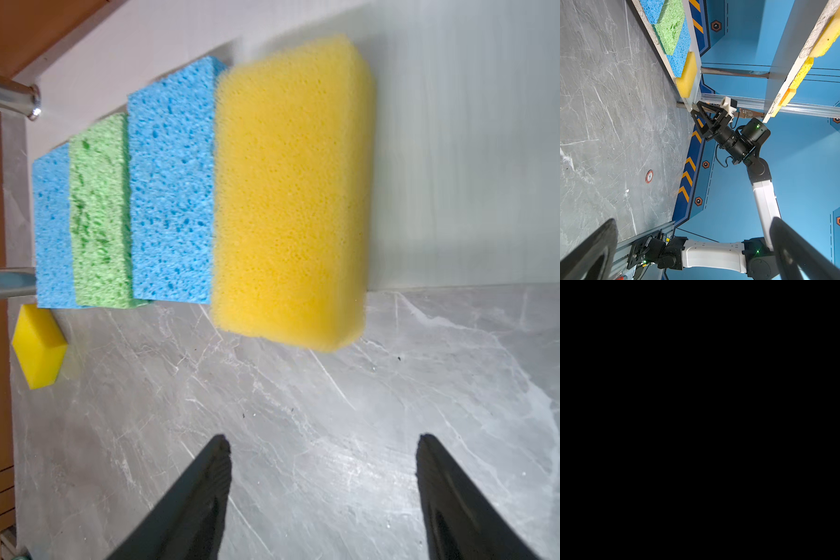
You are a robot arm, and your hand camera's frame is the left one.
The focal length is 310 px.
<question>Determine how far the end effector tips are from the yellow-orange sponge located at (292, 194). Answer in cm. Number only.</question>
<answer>8.6</answer>
